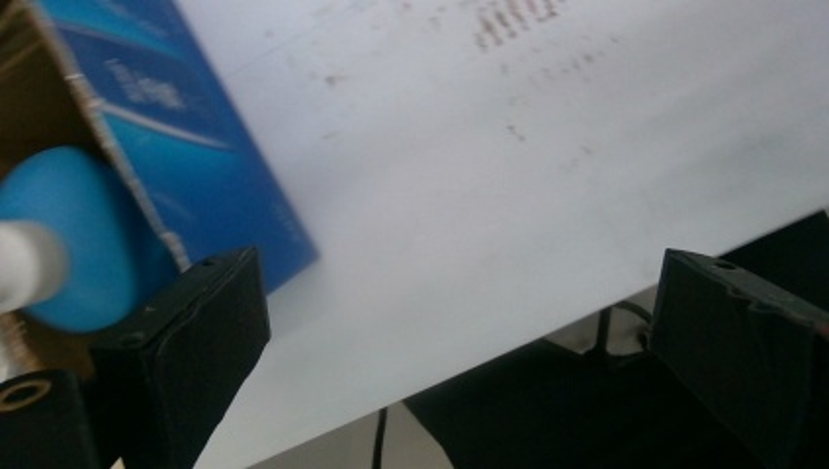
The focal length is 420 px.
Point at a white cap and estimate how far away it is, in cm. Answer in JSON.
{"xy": [32, 251], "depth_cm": 15.6}
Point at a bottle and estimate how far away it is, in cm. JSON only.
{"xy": [87, 262], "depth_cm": 17.3}
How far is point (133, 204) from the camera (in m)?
0.198
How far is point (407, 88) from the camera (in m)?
0.323
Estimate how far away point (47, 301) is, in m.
0.171
